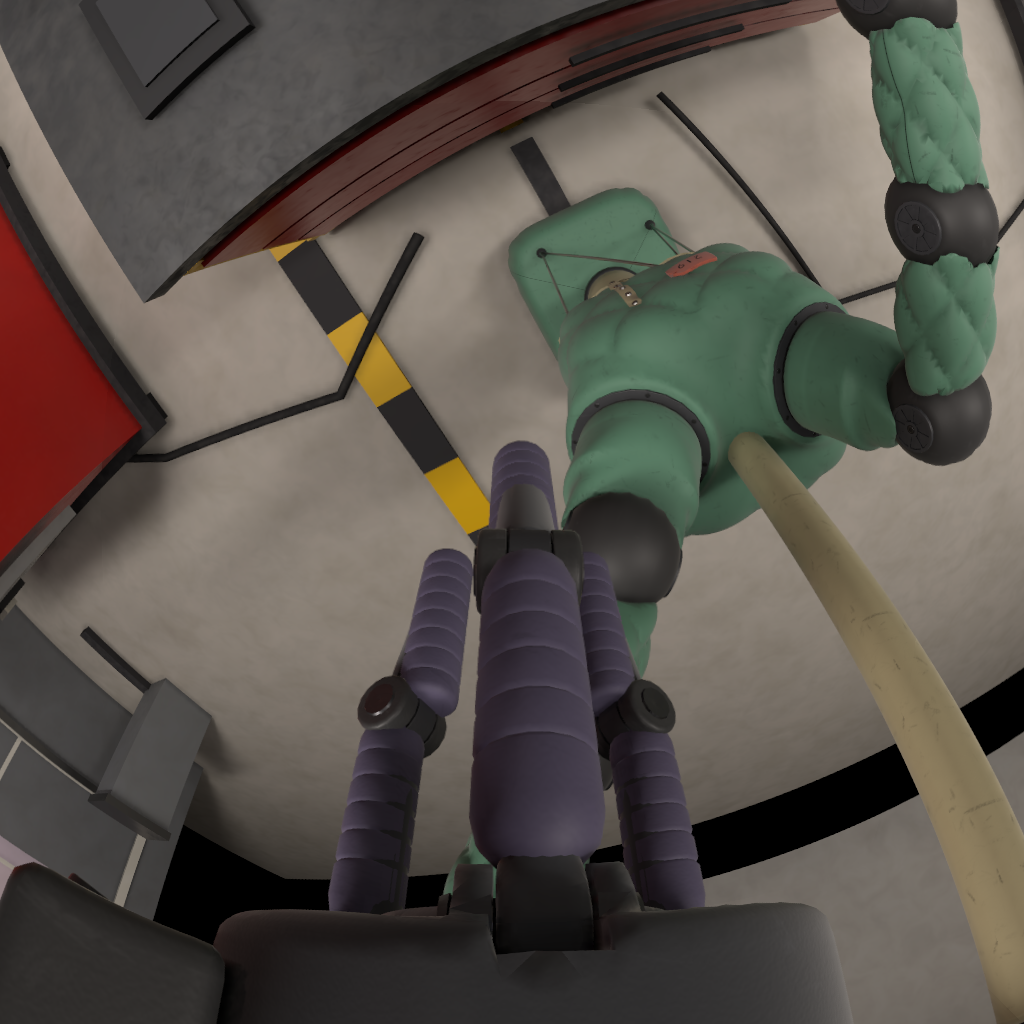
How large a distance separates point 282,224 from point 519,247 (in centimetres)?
64.2

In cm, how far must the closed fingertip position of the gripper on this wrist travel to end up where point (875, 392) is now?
46.5

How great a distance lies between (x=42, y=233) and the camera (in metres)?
1.21

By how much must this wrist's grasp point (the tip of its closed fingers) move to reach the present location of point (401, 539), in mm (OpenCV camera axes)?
(-426, 93, 1847)

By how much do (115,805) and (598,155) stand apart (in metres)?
3.48

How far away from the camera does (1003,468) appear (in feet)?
5.77

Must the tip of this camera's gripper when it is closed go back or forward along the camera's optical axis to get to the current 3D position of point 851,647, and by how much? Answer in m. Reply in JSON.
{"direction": "forward", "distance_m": 0.206}

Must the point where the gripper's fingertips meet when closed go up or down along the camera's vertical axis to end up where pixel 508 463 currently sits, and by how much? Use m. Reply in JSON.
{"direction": "up", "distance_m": 0.024}

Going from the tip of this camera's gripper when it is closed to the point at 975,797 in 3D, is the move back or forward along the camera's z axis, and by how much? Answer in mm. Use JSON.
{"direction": "forward", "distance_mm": 58}

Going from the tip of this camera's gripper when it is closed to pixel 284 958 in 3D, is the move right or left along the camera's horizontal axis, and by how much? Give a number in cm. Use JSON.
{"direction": "left", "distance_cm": 2.1}

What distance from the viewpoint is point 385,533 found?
196.2 centimetres

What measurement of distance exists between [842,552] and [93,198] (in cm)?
107.9

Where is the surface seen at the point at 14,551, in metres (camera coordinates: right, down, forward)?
(-1.475, 0.117, 1.049)

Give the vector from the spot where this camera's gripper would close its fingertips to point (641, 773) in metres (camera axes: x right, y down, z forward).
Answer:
(0.024, 0.038, -0.039)

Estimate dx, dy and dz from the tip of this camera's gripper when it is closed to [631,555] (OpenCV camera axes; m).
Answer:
(0.097, 0.023, 0.295)

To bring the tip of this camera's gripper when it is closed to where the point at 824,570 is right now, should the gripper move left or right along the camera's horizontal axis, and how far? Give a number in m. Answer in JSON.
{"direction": "right", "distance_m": 0.263}

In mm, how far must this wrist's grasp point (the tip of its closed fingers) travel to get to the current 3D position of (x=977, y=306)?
431

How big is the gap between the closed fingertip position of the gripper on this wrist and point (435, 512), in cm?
180.0

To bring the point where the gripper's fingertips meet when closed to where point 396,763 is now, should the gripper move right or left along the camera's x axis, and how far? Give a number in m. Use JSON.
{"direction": "left", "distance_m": 0.024}

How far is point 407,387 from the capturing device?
5.319ft
